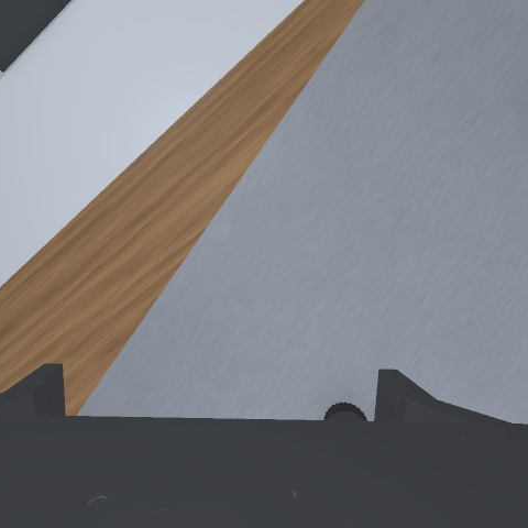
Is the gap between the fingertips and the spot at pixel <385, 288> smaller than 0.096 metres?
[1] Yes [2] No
2
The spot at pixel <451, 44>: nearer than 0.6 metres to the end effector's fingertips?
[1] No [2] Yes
2
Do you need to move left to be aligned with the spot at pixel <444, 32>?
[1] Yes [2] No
2
